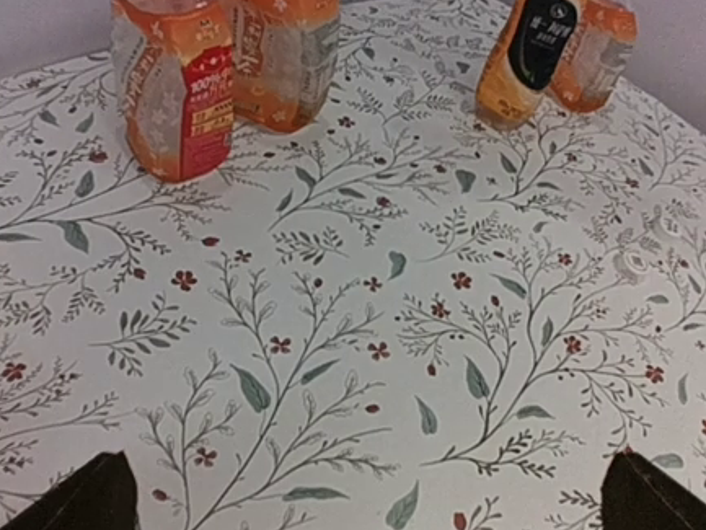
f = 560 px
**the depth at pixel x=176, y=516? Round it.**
About 0.26 meters.

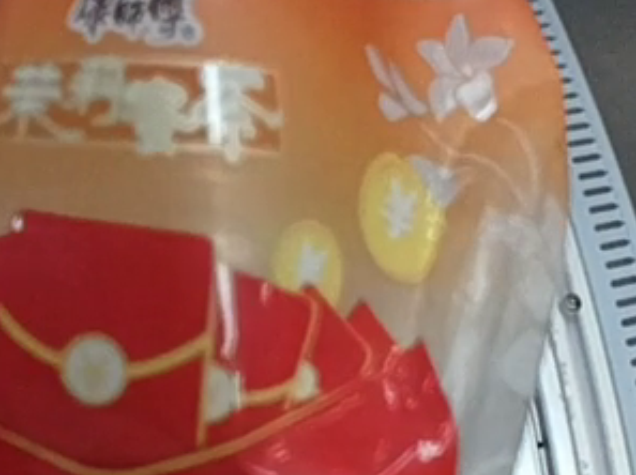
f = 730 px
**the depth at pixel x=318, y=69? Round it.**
About 0.05 meters.

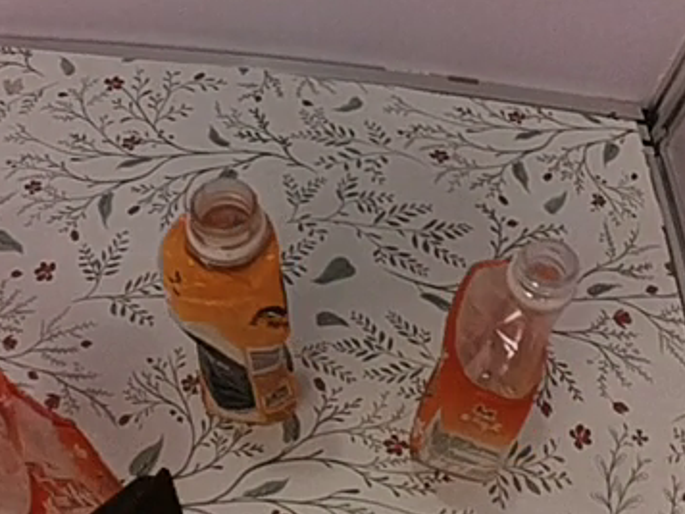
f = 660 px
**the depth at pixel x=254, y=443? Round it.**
About 0.41 meters.

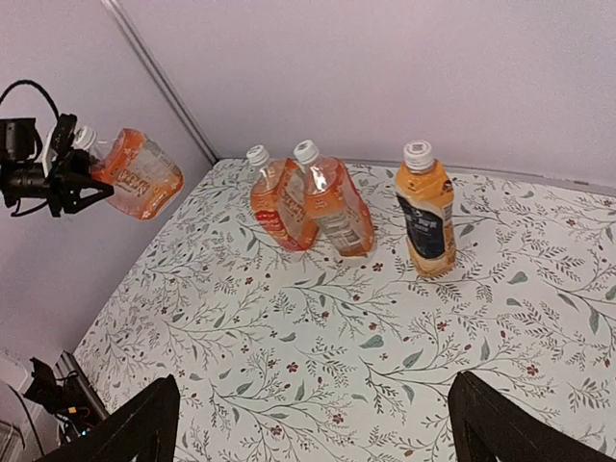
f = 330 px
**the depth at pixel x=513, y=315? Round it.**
About 0.37 meters.

